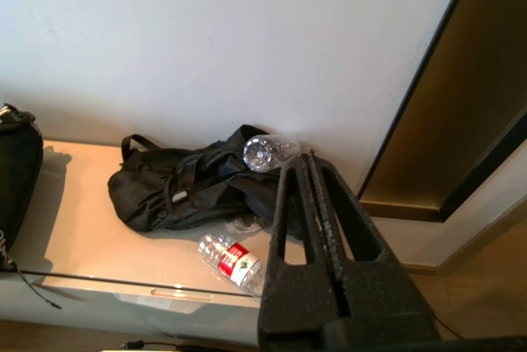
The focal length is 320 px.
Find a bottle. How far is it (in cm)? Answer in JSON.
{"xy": [270, 149], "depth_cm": 58.5}
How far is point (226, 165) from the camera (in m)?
0.671
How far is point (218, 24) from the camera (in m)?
0.551
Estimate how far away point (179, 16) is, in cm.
54.6
